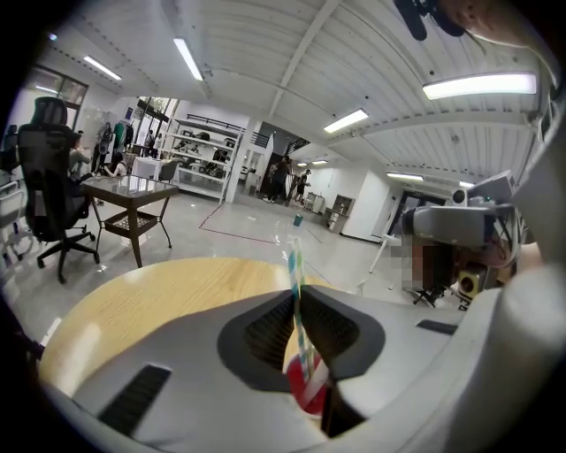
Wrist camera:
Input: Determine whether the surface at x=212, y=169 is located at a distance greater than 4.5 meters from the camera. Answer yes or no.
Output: No
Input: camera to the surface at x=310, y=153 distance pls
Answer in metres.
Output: Approximately 4.70 meters.
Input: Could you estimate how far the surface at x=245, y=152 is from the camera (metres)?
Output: About 3.15 meters from the camera.
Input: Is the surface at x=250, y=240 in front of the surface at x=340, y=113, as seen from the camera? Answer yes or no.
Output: Yes
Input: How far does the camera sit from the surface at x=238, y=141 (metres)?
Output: I'd estimate 2.77 meters.
